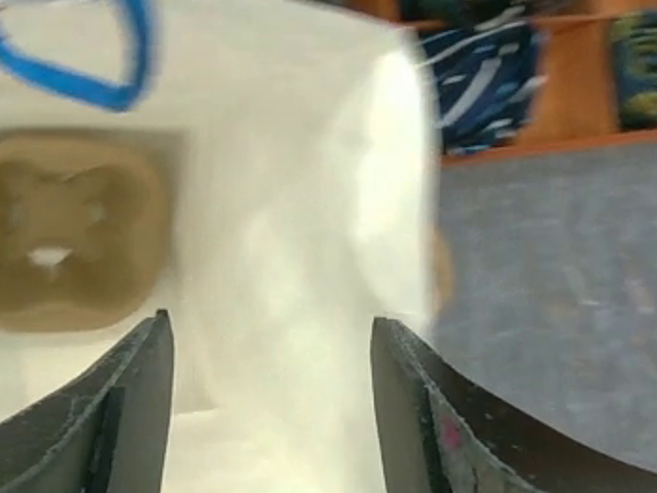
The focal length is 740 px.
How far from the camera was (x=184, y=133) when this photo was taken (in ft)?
1.215

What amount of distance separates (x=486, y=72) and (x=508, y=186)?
0.401 feet

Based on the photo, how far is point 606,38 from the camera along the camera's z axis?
527 mm

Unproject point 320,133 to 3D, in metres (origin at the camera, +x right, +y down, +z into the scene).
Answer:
(-0.003, -0.036, 0.237)

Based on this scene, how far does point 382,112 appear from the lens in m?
0.202

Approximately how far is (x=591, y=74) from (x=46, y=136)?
0.380 metres

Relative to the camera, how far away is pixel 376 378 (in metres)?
0.146

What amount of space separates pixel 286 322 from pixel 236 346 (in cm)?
5.4

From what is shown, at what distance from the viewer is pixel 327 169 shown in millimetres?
234

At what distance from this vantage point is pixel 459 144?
46.6 cm

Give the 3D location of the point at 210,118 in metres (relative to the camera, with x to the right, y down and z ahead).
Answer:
(-0.054, -0.058, 0.334)

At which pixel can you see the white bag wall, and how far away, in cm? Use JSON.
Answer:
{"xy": [286, 165], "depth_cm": 26.9}

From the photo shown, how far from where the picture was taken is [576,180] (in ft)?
1.908

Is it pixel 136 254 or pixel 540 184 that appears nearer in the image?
pixel 136 254

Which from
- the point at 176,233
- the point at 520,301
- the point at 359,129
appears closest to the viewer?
the point at 359,129

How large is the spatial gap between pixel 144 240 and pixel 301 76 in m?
0.178

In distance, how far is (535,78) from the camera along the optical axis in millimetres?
466

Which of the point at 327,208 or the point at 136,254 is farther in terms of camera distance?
the point at 136,254
